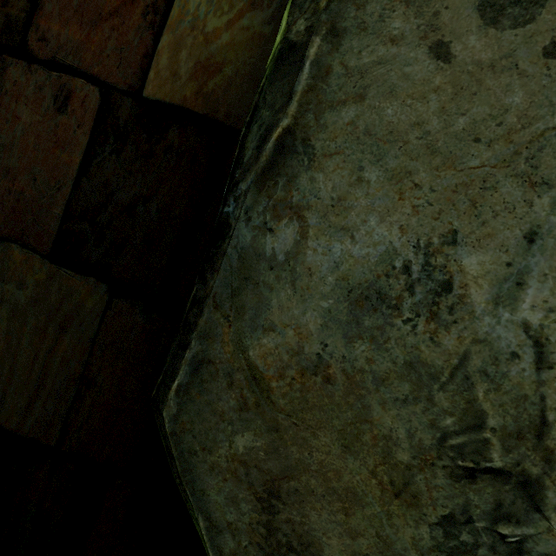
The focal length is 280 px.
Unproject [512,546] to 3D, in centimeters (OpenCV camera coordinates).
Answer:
(77, 88, 91)

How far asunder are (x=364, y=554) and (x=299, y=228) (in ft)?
3.95

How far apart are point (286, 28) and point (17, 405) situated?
2.63 m

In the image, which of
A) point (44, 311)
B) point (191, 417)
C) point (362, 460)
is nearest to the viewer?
point (362, 460)

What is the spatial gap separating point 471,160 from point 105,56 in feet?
6.90

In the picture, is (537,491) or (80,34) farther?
(80,34)

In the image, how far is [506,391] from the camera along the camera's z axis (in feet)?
2.86

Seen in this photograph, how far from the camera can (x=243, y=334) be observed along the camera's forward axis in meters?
1.12

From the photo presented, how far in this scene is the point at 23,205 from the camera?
1.77m

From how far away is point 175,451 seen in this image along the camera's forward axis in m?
1.16

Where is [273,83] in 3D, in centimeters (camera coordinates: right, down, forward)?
(-2, -78, 112)

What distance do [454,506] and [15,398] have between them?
2493 millimetres

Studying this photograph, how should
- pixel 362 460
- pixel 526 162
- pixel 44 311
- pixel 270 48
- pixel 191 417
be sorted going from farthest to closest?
1. pixel 44 311
2. pixel 270 48
3. pixel 191 417
4. pixel 362 460
5. pixel 526 162

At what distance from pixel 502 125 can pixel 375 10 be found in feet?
2.01

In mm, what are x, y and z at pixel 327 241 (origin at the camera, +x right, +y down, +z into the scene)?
(180, -135, 1019)

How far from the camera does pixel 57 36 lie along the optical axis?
1.71m

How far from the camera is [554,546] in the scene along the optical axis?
87cm

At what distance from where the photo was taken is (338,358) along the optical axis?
1018 millimetres

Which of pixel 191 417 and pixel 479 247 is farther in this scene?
pixel 191 417

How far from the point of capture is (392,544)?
98 cm

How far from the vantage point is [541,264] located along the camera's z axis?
2.79ft

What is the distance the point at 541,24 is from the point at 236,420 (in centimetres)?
170

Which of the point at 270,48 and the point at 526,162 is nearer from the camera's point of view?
the point at 526,162
